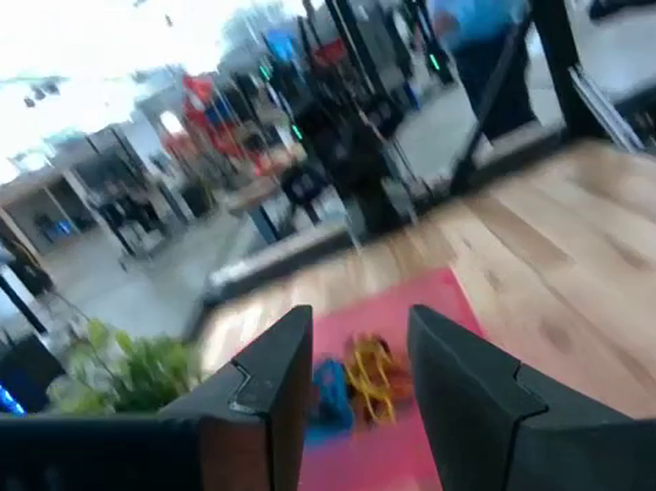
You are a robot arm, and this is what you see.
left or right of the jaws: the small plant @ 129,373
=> left
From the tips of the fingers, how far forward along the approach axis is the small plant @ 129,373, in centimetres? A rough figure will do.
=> 26 centimetres
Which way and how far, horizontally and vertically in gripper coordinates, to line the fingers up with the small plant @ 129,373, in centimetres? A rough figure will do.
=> 20 centimetres left and 20 centimetres down
